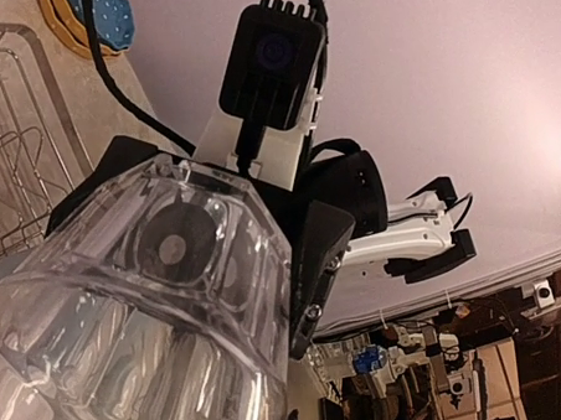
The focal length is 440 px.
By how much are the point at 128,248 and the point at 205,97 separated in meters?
0.767

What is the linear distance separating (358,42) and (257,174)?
0.609 metres

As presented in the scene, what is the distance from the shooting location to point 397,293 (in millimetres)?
919

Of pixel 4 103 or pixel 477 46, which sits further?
pixel 477 46

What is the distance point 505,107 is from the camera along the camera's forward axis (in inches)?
28.40

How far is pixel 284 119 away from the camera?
0.183 metres

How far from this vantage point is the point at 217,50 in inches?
30.35

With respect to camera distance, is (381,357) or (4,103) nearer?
(4,103)

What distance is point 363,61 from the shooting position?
738 mm

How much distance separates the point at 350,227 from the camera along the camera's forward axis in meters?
0.175

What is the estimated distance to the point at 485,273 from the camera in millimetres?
854

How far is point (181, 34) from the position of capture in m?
0.767

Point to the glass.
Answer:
[128,350]

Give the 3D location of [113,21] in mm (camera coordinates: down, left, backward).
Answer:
(-305, 262, -624)

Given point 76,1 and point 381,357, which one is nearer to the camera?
point 76,1

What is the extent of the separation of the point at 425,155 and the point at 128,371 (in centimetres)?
78.9

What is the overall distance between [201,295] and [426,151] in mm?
764

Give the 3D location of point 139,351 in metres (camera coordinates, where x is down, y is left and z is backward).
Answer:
(0.024, 0.024, -0.069)
